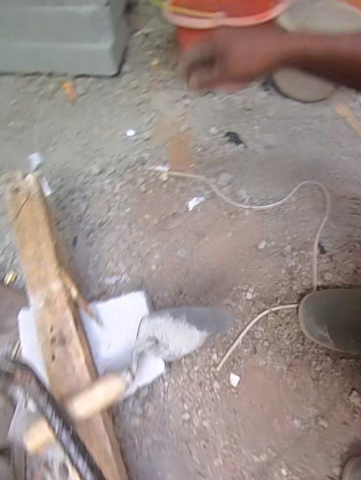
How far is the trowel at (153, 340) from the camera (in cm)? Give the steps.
Opposite edges: (23, 441), (223, 310)
Physical size ≈ 31.8 cm
Size in the image = √((223 − 23)² + (441 − 310)²) = 239 px
Focal length ≈ 300 px
Distance = focal length × physical size / size in the image = 300 × 31.8 / 239 = 39.9 cm
